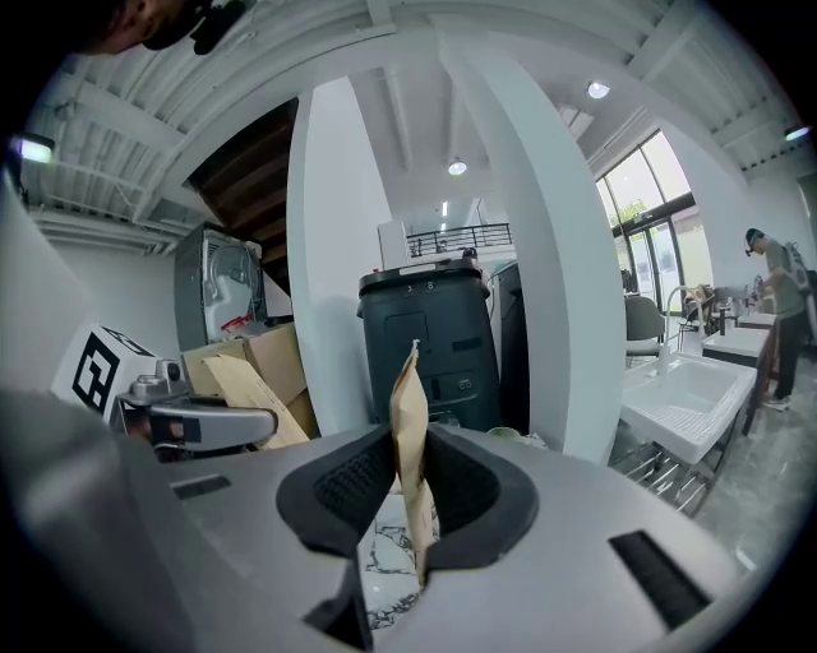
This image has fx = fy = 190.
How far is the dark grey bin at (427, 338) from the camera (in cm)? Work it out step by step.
Real size ≈ 51.8 cm
Edges: (367, 355), (493, 341)
Apparent size = √((493 - 367)² + (355 - 341)²) = 127 px
Depth = focal length · real size / apparent size = 190 · 51.8 / 127 = 77.5 cm
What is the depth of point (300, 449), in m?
0.064
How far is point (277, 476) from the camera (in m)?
0.043
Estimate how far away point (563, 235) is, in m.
0.358
